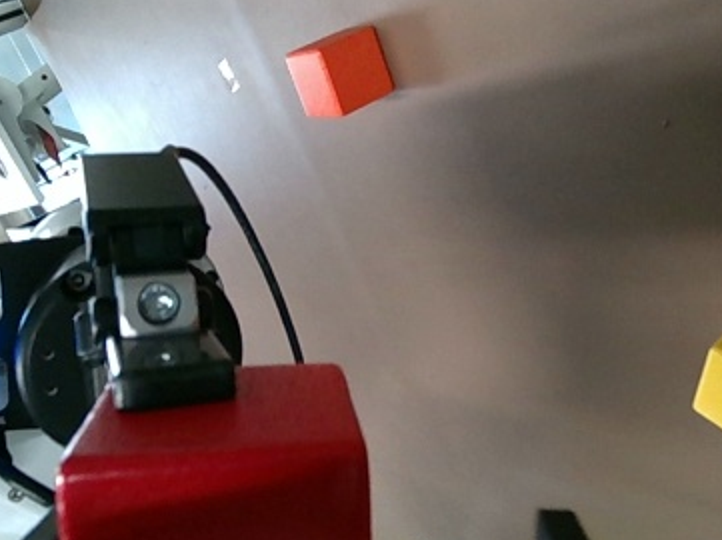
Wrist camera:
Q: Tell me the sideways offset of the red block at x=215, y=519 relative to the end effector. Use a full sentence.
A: Measured left/right from the fingertips, the red block at x=215, y=519 sits 1.7 cm left.
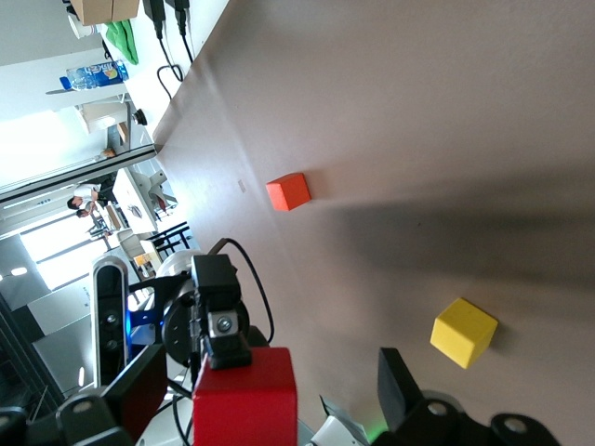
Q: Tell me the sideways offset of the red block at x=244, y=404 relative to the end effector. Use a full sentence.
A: Measured left/right from the fingertips, the red block at x=244, y=404 sits 1.8 cm left.
